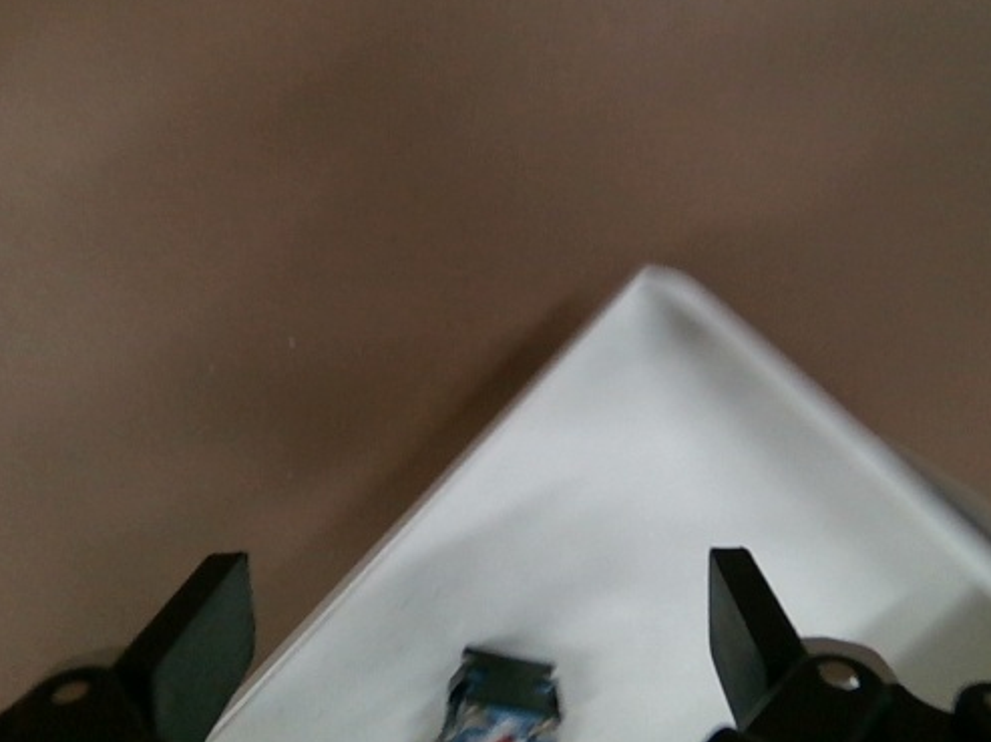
- I need the distance from the fingertips to the button.
- 137mm.
